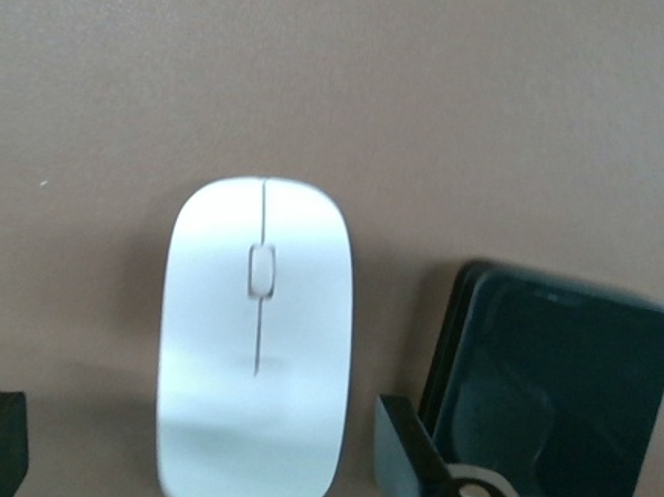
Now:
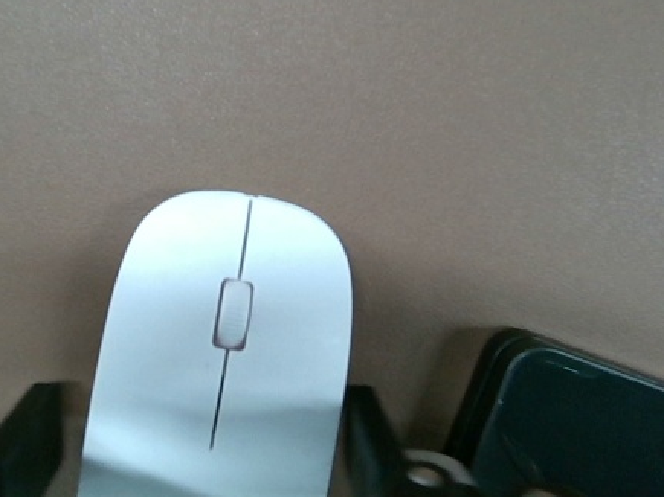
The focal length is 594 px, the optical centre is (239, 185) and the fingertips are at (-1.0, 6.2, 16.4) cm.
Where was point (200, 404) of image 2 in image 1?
[242, 345]
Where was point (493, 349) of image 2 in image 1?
[462, 279]
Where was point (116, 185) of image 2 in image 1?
[154, 183]
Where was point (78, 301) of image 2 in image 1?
[134, 279]
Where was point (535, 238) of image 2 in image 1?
[488, 186]
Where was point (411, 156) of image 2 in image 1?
[384, 132]
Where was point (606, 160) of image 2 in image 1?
[538, 118]
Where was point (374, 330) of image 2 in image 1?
[369, 273]
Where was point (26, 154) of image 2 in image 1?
[80, 167]
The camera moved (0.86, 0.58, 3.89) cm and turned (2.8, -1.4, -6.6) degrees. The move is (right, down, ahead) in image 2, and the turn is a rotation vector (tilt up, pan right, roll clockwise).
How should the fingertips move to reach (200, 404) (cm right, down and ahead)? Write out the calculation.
Match in image 1: (242, 345)
Lens distortion: small
With the camera's turn undone = (242, 345) rotated by (-2.8, 1.4, 6.6) degrees = (236, 377)
Shift in x = 236 − 200 = 36 px
Pixels from centre = 236 − 239 = -3 px
Depth = (focal length × move right − pixels from centre × move ahead) ÷ shift = (594 × 0.86 − (-3) × 3.89) ÷ 36 = (510.84 − (-11.67)) ÷ 36 = 522.51 ÷ 36 = 14.5 cm
Right of the camera = (x − centre x) × depth ÷ focal length = (200 − 239) × 14.5 ÷ 594 = -1.0 cm
Down from the camera = (y − centre y) × depth ÷ focal length = (404 − 185) × 14.5 ÷ 594 = 5.3 cm
From the fingertips = (right, down, depth) − fingertips = (-1.0, 5.3, 14.5) − (-1.0, 6.2, 16.4) = (0.0, -0.9, -1.9) cm
Would the fingertips close on that exact spot? yes
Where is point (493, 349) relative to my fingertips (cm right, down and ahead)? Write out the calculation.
Match in image 1: (462, 279)
Lens distortion: small
With the camera's turn undone = (462, 279) rotated by (-2.8, 1.4, 6.6) degrees = (467, 336)
Shift in x = 467 − 493 = -26 px
Pixels from centre = 467 − 239 = 228 px
Depth = (focal length × move right − pixels from centre × move ahead) ÷ shift = (594 × 0.86 − 228 × 3.89) ÷ (-26) = (510.84 − 886.92) ÷ (-26) = -376.08 ÷ (-26) = 14.5 cm
Right of the camera = (x − centre x) × depth ÷ focal length = (493 − 239) × 14.5 ÷ 594 = 6.2 cm
Down from the camera = (y − centre y) × depth ÷ focal length = (349 − 185) × 14.5 ÷ 594 = 4.0 cm
From the fingertips = (right, down, depth) − fingertips = (6.2, 4.0, 14.5) − (-1.0, 6.2, 16.4) = (7.2, -2.2, -1.9) cm
Would the fingertips close on that exact spot? no
